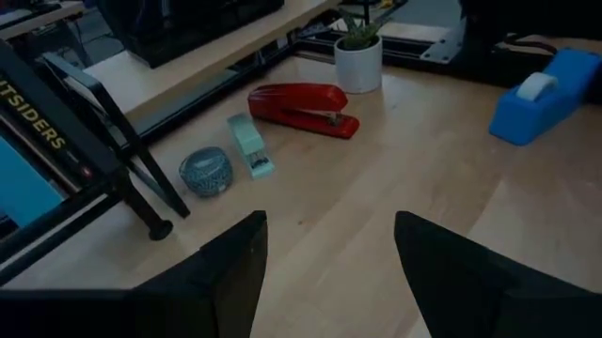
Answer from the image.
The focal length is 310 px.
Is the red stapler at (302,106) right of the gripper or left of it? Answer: left
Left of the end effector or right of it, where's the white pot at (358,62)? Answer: right
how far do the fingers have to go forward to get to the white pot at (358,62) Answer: ~39.5 cm
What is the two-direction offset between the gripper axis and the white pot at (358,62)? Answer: 7.3 cm right, 5.4 cm up
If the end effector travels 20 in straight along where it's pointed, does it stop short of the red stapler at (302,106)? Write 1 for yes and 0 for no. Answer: 0
